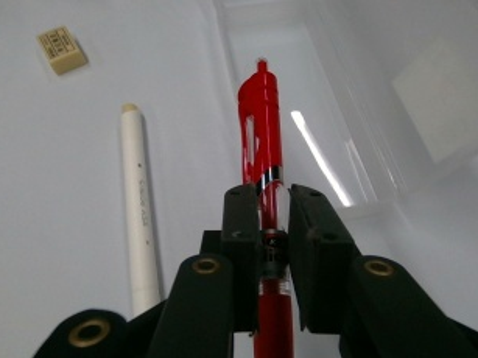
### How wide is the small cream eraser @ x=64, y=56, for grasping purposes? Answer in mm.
23mm

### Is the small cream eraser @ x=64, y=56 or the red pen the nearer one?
the red pen

